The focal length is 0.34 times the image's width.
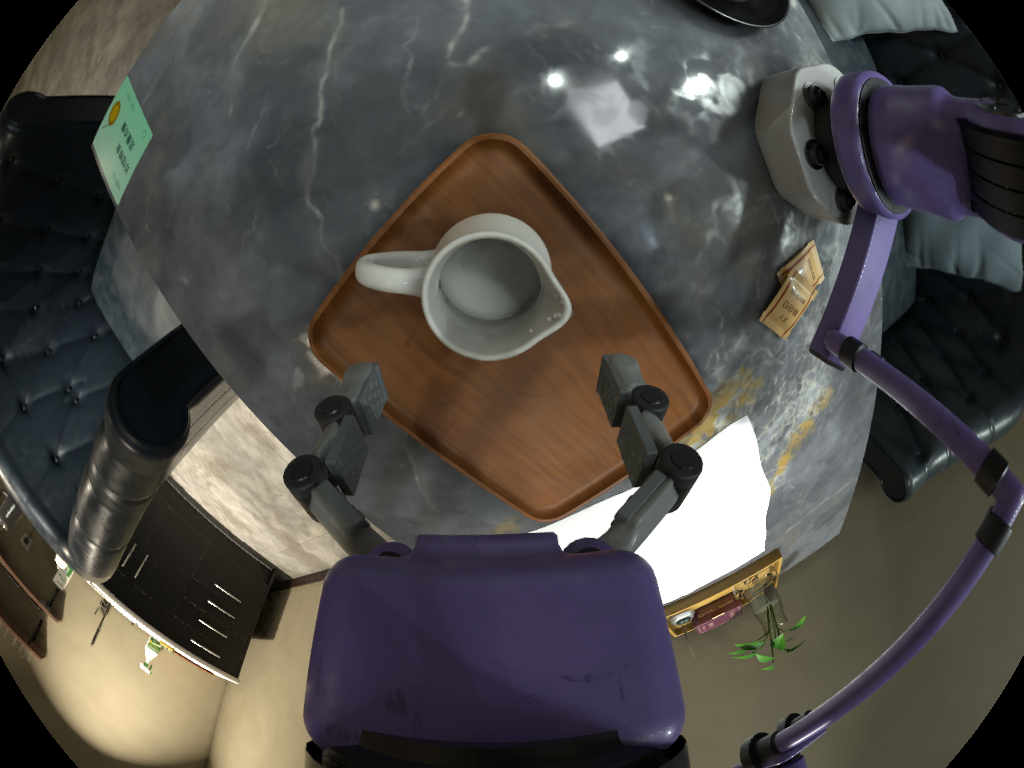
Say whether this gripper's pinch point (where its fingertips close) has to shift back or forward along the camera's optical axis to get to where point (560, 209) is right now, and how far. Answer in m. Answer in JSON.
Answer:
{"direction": "forward", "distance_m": 0.093}

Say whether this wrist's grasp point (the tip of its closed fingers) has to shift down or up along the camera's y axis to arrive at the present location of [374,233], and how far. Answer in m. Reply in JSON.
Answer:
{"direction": "up", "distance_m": 0.109}

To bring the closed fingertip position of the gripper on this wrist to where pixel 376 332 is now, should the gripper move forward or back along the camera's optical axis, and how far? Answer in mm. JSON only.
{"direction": "forward", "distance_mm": 134}

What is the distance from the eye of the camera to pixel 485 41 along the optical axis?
16.1cm

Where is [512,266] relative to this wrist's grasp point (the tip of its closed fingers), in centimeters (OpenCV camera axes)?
(0.8, -7.1, 8.4)

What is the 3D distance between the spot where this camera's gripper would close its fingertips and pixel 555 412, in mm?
186

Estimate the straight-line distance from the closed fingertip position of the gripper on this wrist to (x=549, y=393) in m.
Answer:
0.173

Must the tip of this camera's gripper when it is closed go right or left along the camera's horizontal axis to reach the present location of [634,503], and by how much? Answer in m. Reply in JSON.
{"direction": "right", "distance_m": 0.037}

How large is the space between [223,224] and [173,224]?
0.077m

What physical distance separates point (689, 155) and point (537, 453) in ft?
0.972

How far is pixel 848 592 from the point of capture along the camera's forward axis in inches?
17.81

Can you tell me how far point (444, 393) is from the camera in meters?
0.294

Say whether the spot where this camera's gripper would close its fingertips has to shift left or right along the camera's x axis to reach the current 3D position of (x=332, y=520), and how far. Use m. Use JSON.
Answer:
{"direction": "left", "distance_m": 0.036}

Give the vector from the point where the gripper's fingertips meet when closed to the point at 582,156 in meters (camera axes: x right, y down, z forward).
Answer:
(0.058, -0.159, 0.079)

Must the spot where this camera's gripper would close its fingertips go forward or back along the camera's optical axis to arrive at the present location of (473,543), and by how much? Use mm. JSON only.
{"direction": "back", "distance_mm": 69}

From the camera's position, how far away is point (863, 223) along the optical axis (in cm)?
15.1

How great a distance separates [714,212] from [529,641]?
0.303 metres

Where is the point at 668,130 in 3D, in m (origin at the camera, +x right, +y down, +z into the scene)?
(0.118, -0.191, 0.196)

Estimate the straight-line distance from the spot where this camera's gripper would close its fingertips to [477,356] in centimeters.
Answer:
4.0

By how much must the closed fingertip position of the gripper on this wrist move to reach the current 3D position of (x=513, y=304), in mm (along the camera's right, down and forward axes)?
(9, -49, 97)
